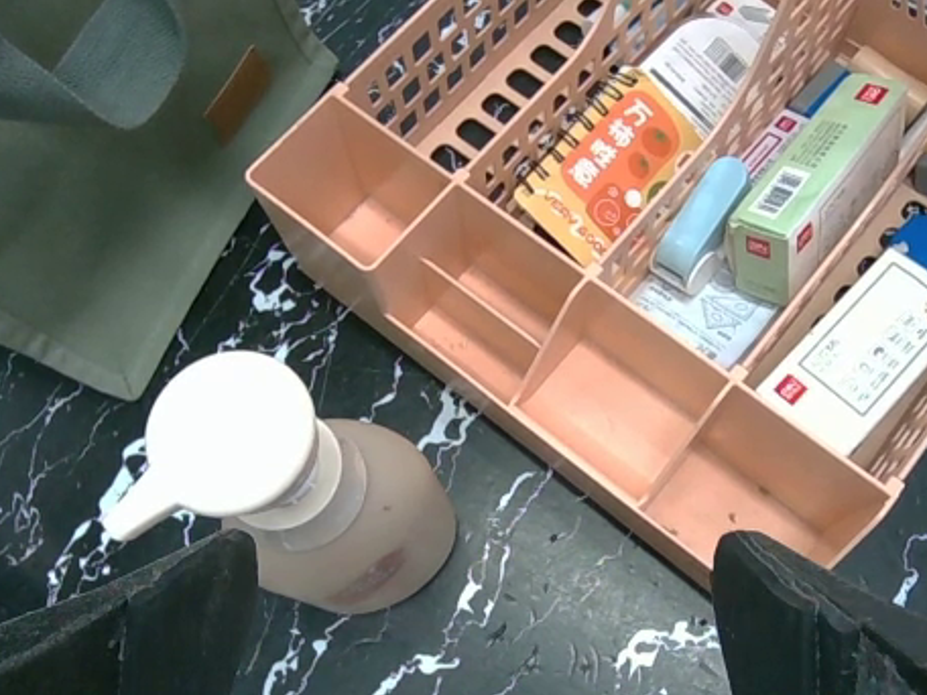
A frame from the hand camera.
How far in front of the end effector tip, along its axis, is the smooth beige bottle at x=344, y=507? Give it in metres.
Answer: Still 0.078 metres.
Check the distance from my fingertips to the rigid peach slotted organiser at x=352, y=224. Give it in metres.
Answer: 0.365 metres in a straight line.
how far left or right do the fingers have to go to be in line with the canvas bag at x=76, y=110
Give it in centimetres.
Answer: Roughly 16.1 centimetres to the left for the canvas bag at x=76, y=110.
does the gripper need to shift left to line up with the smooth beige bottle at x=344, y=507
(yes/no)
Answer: yes
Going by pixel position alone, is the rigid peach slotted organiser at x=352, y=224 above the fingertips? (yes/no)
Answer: Yes.
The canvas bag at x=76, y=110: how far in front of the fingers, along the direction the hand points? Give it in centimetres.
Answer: 21.5 centimetres from the fingertips.
